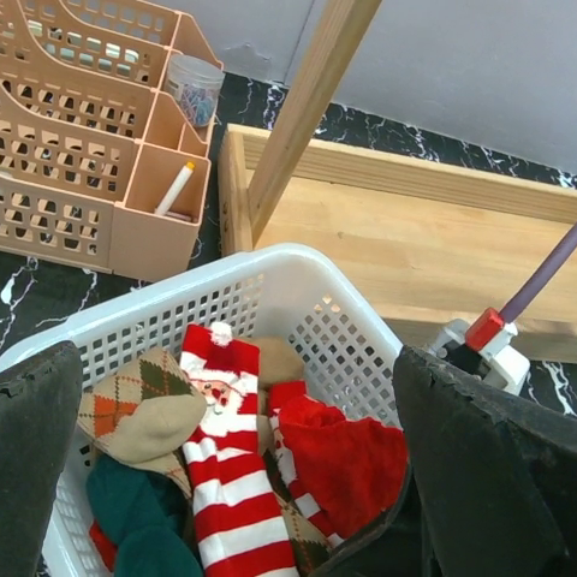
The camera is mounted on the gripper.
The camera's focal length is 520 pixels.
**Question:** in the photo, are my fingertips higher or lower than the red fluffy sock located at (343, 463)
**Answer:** Higher

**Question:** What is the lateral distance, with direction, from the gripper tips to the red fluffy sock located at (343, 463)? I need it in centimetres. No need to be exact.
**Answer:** Right: 7cm

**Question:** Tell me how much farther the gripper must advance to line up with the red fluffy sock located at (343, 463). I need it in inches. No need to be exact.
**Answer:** About 2in

